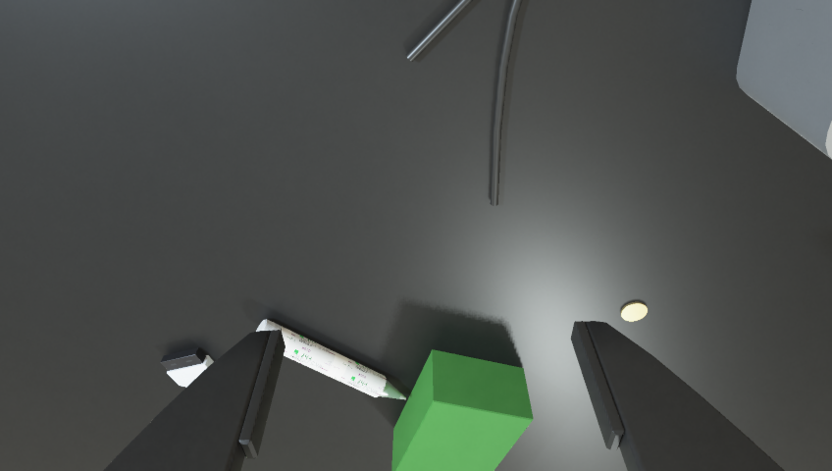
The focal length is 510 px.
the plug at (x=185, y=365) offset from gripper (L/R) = Left by 18.7 centimetres
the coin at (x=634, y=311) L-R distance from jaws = Right by 16.1 centimetres
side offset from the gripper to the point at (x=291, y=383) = Left by 10.8 centimetres
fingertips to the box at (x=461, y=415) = 30.6 centimetres
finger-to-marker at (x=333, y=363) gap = 31.7 centimetres
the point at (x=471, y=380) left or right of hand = Right
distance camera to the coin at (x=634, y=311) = 37.8 centimetres
